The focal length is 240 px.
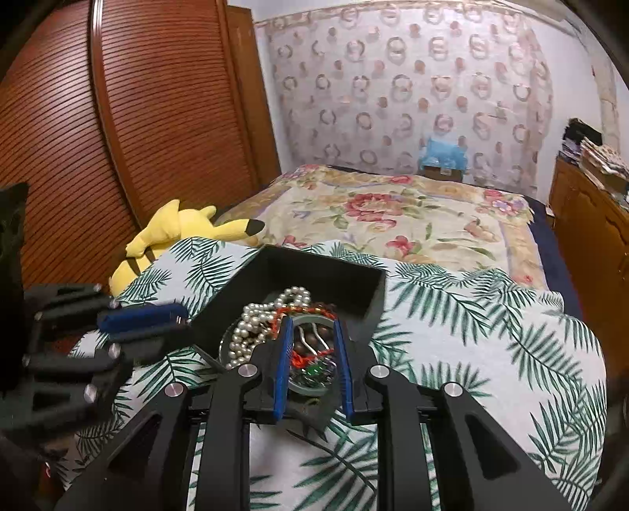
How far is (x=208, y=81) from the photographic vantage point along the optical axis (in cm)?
82.8

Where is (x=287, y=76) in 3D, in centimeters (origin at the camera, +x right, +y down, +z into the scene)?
(-22.8, -166.8, 165.7)

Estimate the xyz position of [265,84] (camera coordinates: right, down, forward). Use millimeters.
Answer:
(-449, -1687, 1767)

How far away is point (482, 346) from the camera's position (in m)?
0.174

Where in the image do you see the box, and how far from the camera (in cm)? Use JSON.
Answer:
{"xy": [314, 271], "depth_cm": 23.0}

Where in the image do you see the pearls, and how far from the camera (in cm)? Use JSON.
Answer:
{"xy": [251, 326], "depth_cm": 20.1}

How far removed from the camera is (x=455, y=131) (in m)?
1.386

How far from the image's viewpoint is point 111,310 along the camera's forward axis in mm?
105

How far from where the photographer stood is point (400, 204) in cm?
99.5

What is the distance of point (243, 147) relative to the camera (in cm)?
117.0

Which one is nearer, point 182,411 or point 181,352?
point 182,411

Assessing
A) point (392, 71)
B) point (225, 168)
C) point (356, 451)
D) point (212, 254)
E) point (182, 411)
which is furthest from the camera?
point (392, 71)

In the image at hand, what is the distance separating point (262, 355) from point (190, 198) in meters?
1.075

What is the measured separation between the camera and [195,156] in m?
0.925

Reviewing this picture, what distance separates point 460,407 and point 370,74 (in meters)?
2.052

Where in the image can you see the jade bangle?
(310,391)

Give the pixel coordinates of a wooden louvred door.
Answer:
(118,137)

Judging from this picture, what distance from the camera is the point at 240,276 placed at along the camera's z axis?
0.224 m

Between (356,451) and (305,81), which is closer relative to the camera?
(356,451)

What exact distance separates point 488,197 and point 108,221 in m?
1.679

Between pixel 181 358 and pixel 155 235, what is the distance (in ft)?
1.693
